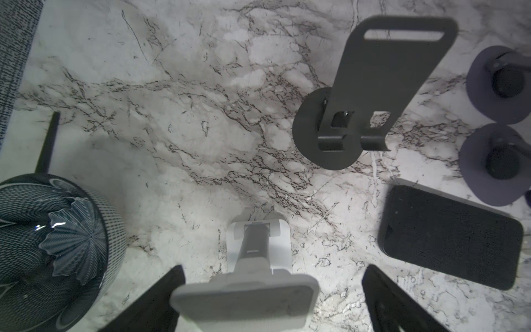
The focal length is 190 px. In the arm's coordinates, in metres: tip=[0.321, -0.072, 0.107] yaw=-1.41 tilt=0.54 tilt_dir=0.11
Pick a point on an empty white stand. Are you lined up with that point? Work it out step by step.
Empty white stand: at (244, 299)
Spot straight below the gripper: (271, 277)
Error right in the picture: about -0.011 m
Error up in the picture: about -0.002 m
Picture right, in the arm's axes = (cos(yaw), sin(yaw)) = (cos(-1.41), sin(-1.41)) = (0.160, -0.987)
Picture up, in the arm's axes = (-sin(yaw), cos(yaw)) = (0.987, 0.160)
Move = error right * picture right + error up * picture up = -0.011 * (0.160, -0.987) + (-0.002) * (0.987, 0.160) = (-0.004, 0.011) m
Goal = tip + move = (0.321, -0.072) + (-0.004, 0.011) = (0.317, -0.061) m
Length of the move = sqrt((-0.004)^2 + 0.011^2) = 0.012 m
Lined up (within 0.02 m)? 0.012 < 0.02, so yes
